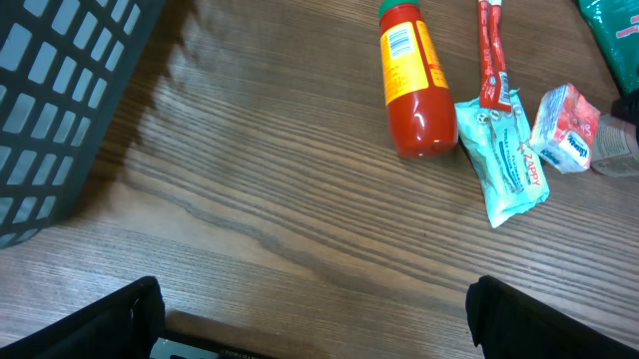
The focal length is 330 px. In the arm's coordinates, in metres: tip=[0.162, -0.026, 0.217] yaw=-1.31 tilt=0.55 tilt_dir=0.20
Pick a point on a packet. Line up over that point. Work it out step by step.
Packet: at (566, 123)
Where the gripper would land: (309, 234)
Error right in the picture ~ 0.240 m
Error up in the picture ~ 0.109 m
Picture right, in the arm's axes = (cos(yaw), sin(yaw)) = (cos(-1.31), sin(-1.31)) = (0.258, -0.966)
Picture up, in the arm's axes = (-sin(yaw), cos(yaw)) = (0.966, 0.258)
Move = error right * picture right + error up * picture up = 0.240 * (0.258, -0.966) + 0.109 * (0.966, 0.258) = (0.167, -0.204) m
Goal = tip + move = (0.162, -0.026) + (0.167, -0.204) = (0.329, -0.230) m
Distance to move = sqrt(0.167**2 + (-0.204)**2) = 0.264 m
Lined up already (within 0.02 m)? 0.264 >= 0.02, so no
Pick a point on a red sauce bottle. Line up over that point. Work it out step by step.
Red sauce bottle: at (422, 119)
Where the gripper would land: (309, 234)
Error right in the picture ~ 0.097 m
Error up in the picture ~ 0.104 m
Picture right, in the arm's axes = (cos(yaw), sin(yaw)) = (cos(-1.31), sin(-1.31)) = (0.258, -0.966)
Picture up, in the arm's axes = (-sin(yaw), cos(yaw)) = (0.966, 0.258)
Move = error right * picture right + error up * picture up = 0.097 * (0.258, -0.966) + 0.104 * (0.966, 0.258) = (0.125, -0.067) m
Goal = tip + move = (0.162, -0.026) + (0.125, -0.067) = (0.287, -0.093) m
Distance to move = sqrt(0.125**2 + (-0.067)**2) = 0.142 m
Lined up already (within 0.02 m)? 0.142 >= 0.02, so no
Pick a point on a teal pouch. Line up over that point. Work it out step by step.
Teal pouch: at (493, 130)
Where the gripper would land: (309, 234)
Error right in the picture ~ 0.177 m
Error up in the picture ~ 0.103 m
Picture right, in the arm's axes = (cos(yaw), sin(yaw)) = (cos(-1.31), sin(-1.31)) = (0.258, -0.966)
Picture up, in the arm's axes = (-sin(yaw), cos(yaw)) = (0.966, 0.258)
Move = error right * picture right + error up * picture up = 0.177 * (0.258, -0.966) + 0.103 * (0.966, 0.258) = (0.145, -0.144) m
Goal = tip + move = (0.162, -0.026) + (0.145, -0.144) = (0.307, -0.170) m
Distance to move = sqrt(0.145**2 + (-0.144)**2) = 0.204 m
Lined up already (within 0.02 m)? 0.204 >= 0.02, so no
